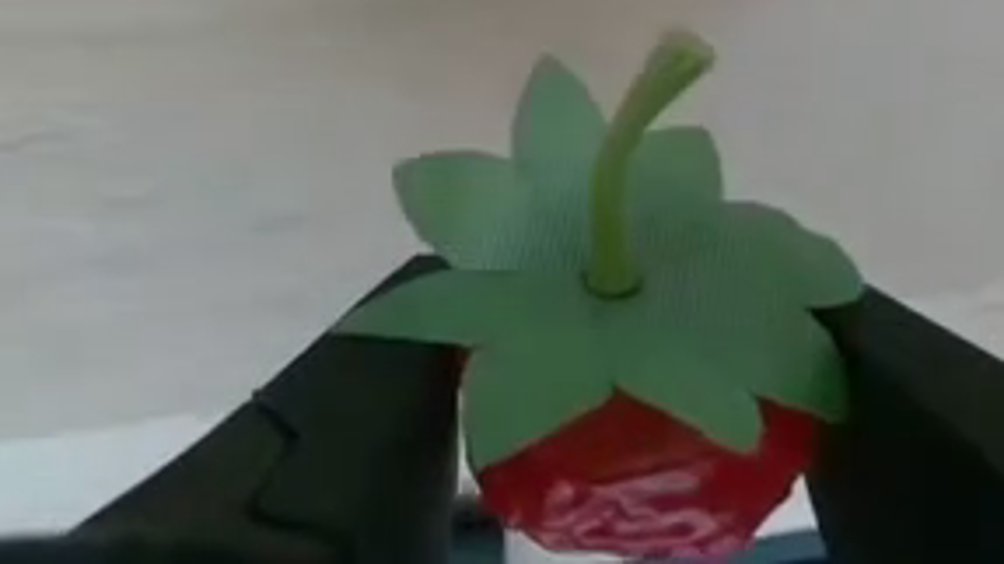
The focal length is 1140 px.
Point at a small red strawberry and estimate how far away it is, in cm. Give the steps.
Location: (627, 292)
Opposite edges: (503, 160), (763, 516)
Size in pixels = √((763 − 503)² + (516 − 160)²) = 441 px
Physical size ≈ 3.6 cm
Depth = focal length × physical size ÷ size in pixels = 1140 × 3.6 ÷ 441 = 9.3 cm
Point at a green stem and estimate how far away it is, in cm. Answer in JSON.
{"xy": [676, 64], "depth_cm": 10.2}
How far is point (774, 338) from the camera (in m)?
0.091
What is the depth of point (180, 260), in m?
0.136
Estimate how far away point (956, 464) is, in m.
0.072
